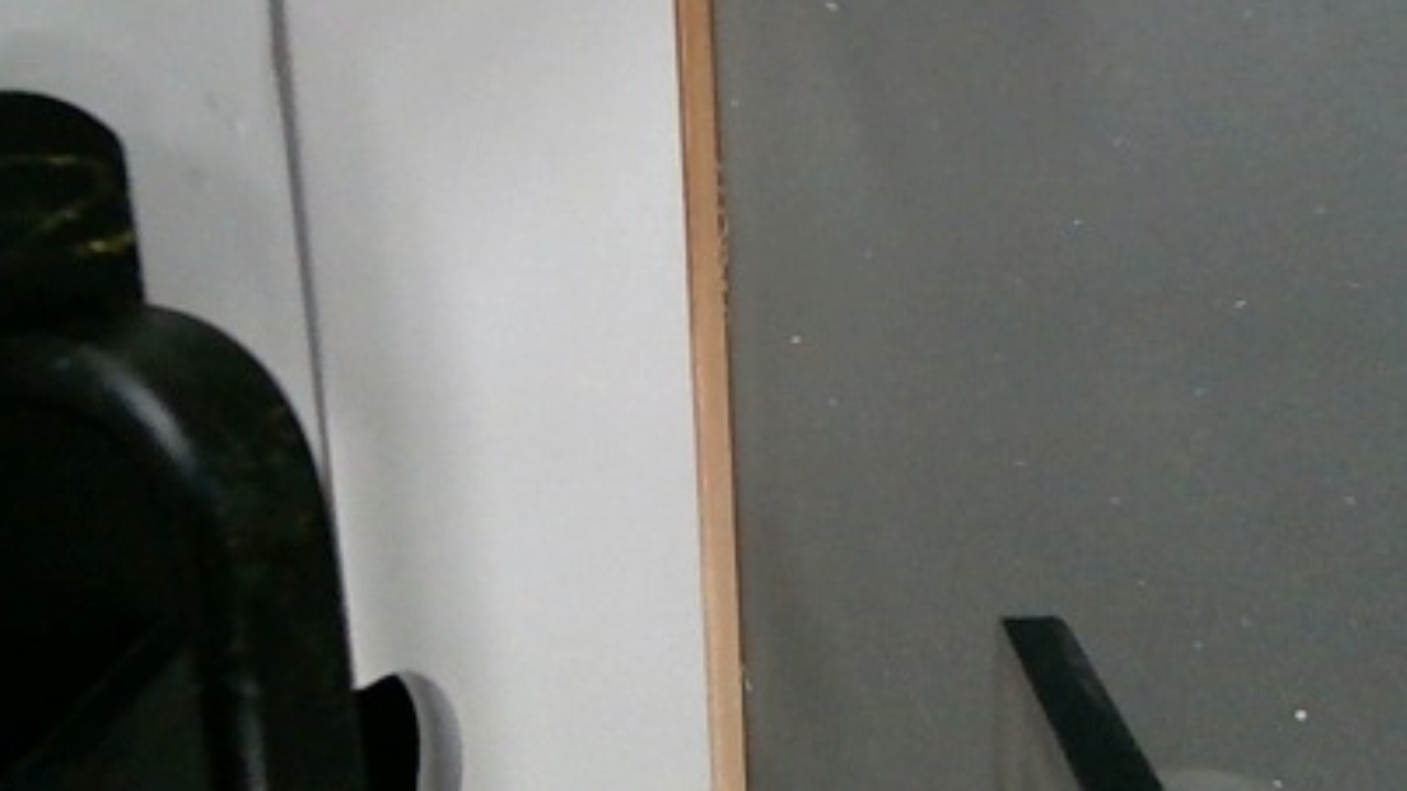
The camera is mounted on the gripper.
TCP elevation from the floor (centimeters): 11.3
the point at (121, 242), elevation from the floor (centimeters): 14.5
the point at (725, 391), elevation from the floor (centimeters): 0.0
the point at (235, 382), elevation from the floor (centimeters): 15.3
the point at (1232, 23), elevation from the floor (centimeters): 0.0
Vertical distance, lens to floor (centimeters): 23.8
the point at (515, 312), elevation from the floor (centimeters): 7.6
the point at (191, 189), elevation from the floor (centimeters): 13.4
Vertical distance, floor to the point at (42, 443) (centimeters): 16.2
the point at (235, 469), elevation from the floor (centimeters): 15.9
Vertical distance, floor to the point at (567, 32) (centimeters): 5.3
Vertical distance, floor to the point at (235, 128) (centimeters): 12.6
